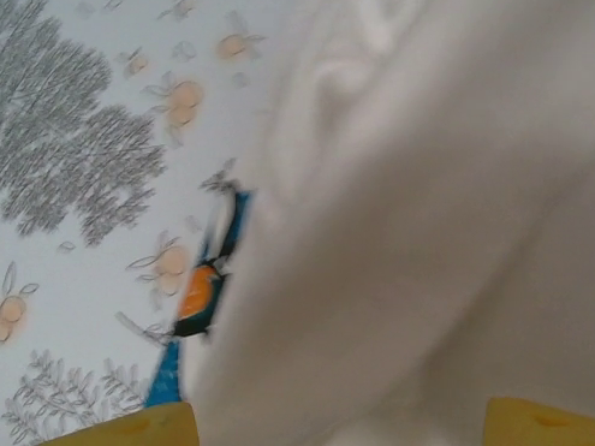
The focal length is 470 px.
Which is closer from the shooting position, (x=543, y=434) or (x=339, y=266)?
(x=543, y=434)

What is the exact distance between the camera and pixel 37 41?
194 millimetres

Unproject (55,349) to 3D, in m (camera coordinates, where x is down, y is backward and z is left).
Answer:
(0.043, -0.162, 0.081)

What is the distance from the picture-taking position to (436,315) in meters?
0.12

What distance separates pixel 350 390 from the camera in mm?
121

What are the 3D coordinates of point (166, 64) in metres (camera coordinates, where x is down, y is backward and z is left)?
(-0.058, -0.178, 0.047)

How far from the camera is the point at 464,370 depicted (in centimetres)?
12.7

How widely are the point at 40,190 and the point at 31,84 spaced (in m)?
0.04

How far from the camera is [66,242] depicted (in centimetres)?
17.0

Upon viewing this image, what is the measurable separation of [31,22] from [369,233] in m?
0.17

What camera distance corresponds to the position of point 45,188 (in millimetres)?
177

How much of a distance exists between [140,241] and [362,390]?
0.09 m

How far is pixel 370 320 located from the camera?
0.12 metres

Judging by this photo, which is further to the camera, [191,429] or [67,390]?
[67,390]

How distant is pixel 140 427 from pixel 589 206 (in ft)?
0.43

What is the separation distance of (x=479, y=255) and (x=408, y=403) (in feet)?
0.15

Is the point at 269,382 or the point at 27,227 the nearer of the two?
the point at 269,382

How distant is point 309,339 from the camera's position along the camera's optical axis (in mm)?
121

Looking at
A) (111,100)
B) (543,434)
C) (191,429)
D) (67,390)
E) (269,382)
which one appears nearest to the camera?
(543,434)

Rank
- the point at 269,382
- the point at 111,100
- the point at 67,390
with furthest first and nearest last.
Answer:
the point at 111,100
the point at 67,390
the point at 269,382

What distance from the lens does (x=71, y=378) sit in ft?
0.52

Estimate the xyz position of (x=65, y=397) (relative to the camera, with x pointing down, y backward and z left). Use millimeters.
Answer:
(57, -157, 76)

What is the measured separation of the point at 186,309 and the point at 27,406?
73mm
